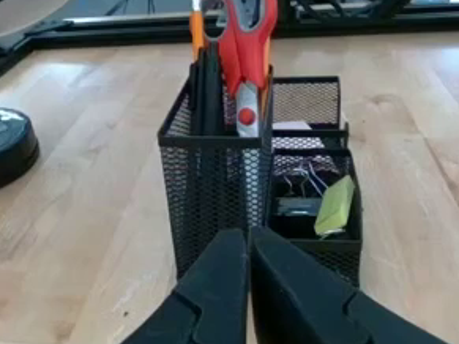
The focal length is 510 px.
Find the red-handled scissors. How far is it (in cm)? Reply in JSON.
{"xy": [243, 40], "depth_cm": 31.2}
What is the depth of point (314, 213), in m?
0.331
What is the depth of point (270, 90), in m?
0.336
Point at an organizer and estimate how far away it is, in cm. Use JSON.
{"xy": [215, 166], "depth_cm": 27.0}
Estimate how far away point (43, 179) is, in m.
0.435
